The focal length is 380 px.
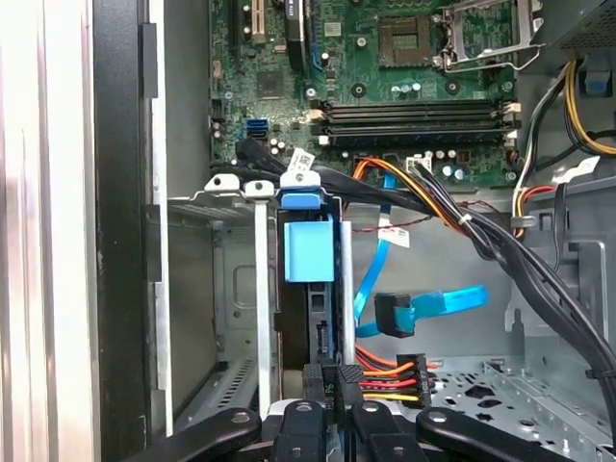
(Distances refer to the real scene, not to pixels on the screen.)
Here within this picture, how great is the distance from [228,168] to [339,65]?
13.0cm

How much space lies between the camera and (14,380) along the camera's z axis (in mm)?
331

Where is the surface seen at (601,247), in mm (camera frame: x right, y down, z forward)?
(167, 7, 214)

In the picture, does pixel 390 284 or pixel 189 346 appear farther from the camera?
pixel 390 284

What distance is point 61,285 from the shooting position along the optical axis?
331mm

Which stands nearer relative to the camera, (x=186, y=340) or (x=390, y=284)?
(x=186, y=340)

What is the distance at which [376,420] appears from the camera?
0.105 metres

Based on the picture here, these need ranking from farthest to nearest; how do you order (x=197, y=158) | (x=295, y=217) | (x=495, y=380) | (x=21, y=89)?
1. (x=21, y=89)
2. (x=495, y=380)
3. (x=197, y=158)
4. (x=295, y=217)

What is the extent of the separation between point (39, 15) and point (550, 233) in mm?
449

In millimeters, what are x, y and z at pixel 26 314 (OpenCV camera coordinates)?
(-245, 69, 331)

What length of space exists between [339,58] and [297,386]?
25.4 centimetres

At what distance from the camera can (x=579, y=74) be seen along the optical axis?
12.18 inches

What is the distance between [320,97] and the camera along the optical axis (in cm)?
30.8

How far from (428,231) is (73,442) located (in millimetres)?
357

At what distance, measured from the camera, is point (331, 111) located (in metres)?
0.298

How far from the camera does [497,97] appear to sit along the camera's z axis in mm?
301

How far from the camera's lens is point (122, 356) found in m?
0.150
